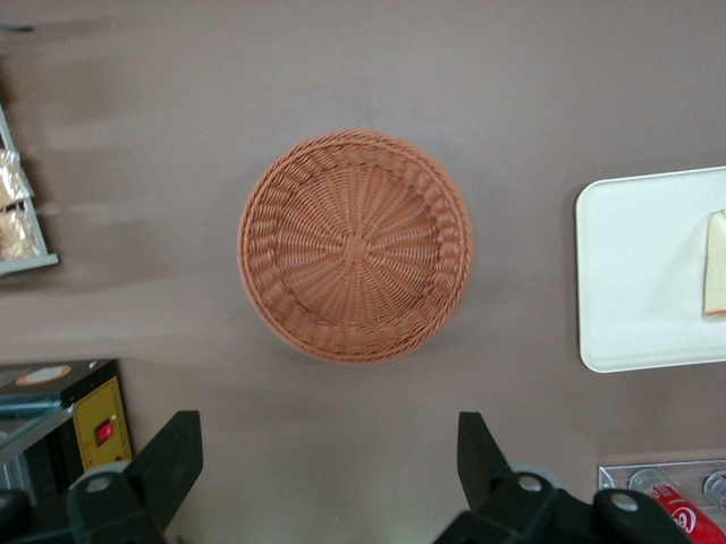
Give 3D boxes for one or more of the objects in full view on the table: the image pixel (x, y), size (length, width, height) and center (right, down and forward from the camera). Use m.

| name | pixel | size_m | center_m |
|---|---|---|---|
| round wicker basket | [355, 247] | [0.283, 0.283, 0.060] | [-0.010, -0.027, 0.571] |

